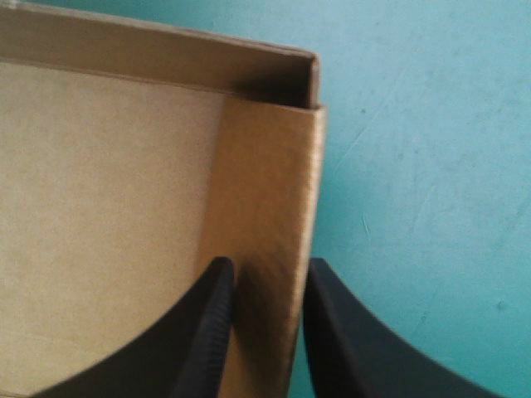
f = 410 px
how far should the hand go to the side and up or down to be in front of the box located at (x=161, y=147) -> 46 mm left and 24 mm up.
How far ahead of your fingertips is the box, counting only the way the gripper faces? -> About 68 mm.
